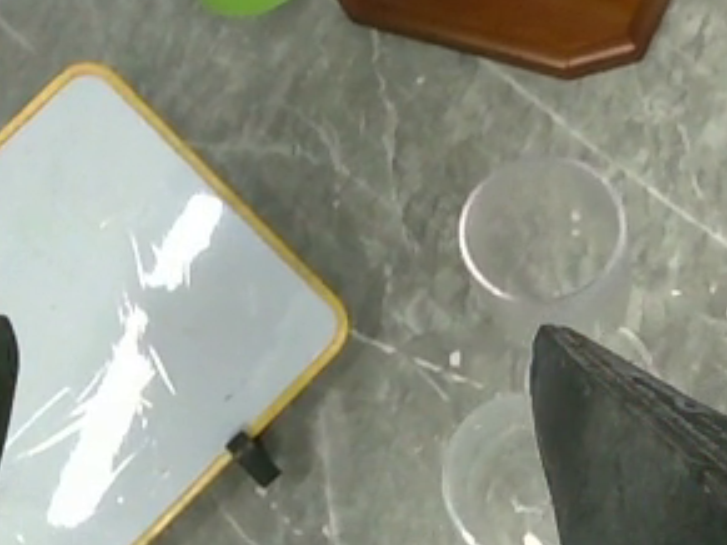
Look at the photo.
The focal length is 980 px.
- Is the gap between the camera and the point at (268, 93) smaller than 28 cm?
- No.
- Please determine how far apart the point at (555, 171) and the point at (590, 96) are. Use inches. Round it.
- 10 in.
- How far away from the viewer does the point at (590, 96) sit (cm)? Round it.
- 57 cm.
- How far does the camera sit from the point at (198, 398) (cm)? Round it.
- 52 cm.
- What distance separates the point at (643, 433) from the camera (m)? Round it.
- 0.11 m.
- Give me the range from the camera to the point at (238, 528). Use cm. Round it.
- 54 cm.
